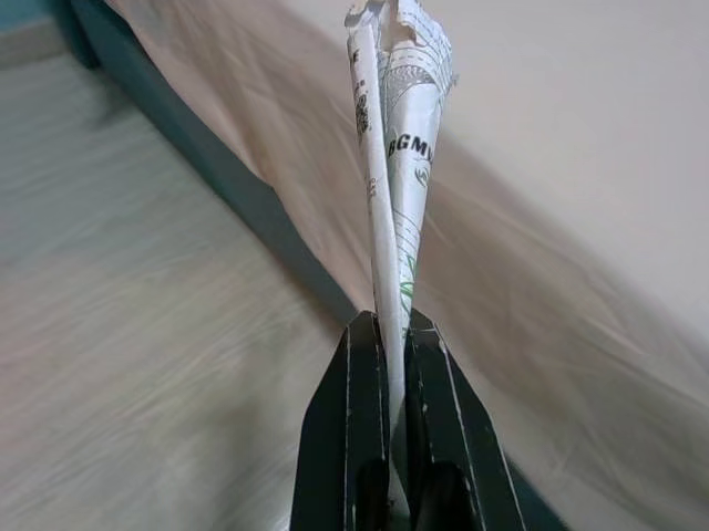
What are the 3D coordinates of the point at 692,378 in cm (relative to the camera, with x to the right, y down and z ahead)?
(17.6, 6.1, 23.5)

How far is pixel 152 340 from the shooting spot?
2.058 ft

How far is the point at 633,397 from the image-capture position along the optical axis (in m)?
0.264

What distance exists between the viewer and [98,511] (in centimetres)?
51.3

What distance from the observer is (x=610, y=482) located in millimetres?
304

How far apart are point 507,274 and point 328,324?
1.322ft

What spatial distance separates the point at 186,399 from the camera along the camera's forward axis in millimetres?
586

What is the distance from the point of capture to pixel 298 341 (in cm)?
64.3

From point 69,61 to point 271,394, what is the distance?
0.808 m

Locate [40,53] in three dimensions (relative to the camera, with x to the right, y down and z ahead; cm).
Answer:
(-62.7, -41.5, 88.9)

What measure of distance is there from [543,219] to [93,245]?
73.4 cm

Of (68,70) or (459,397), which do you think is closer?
(459,397)

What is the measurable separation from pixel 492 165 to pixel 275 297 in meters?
0.464

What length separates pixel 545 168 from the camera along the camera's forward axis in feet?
0.923

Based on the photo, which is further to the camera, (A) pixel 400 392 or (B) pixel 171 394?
(B) pixel 171 394

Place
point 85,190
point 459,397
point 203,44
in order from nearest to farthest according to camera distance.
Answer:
point 459,397
point 203,44
point 85,190

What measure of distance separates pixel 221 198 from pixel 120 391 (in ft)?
1.182

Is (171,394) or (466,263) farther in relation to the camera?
(171,394)

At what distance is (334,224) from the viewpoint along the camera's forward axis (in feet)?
1.504

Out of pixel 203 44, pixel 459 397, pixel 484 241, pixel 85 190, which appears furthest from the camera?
pixel 85 190

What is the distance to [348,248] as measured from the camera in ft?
1.508

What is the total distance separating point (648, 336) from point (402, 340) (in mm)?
224

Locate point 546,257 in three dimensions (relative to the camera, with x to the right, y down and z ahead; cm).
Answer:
(11.4, -0.4, 27.1)
